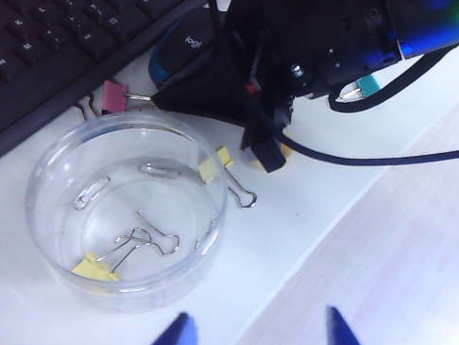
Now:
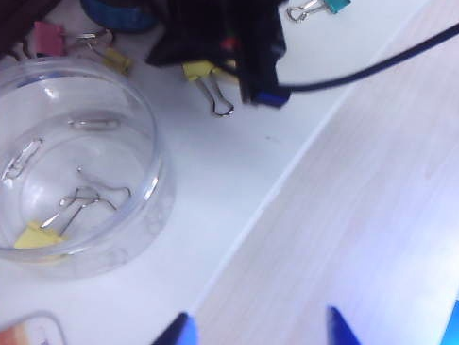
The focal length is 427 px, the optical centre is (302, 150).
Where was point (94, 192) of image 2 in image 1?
[148, 235]
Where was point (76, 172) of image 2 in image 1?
[135, 213]
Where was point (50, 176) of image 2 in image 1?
[112, 214]
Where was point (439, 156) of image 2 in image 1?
[453, 247]
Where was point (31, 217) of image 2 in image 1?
[90, 248]
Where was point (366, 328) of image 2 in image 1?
out of view
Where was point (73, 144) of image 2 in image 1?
[135, 188]
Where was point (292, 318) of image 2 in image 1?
out of view
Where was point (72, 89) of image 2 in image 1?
[149, 143]
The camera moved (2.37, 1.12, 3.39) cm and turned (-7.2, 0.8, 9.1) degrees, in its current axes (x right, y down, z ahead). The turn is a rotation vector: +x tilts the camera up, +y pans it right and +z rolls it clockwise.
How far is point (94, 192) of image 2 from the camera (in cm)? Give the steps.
Same point in image 1: (148, 235)
Lens distortion: small
Corrected for the turn = (148, 235) rotated by (7.2, -0.8, -9.1) degrees = (155, 204)
Shift in x = 155 - 94 = 61 px
Pixels from centre = 155 - 302 = -147 px
Depth = (focal length * move right - pixels from centre * move ahead) / shift = (427 * 2.37 - (-147) * 3.39) / 61 = (1011.99 - (-498.33)) / 61 = 1510.32 / 61 = 24.8 cm
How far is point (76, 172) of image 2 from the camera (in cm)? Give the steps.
Same point in image 1: (135, 213)
Lens distortion: small
Corrected for the turn = (135, 213) rotated by (7.2, -0.8, -9.1) degrees = (138, 185)
Shift in x = 138 - 76 = 62 px
Pixels from centre = 138 - 302 = -164 px
Depth = (focal length * move right - pixels from centre * move ahead) / shift = (427 * 2.37 - (-164) * 3.39) / 62 = (1011.99 - (-555.96)) / 62 = 1567.95 / 62 = 25.3 cm
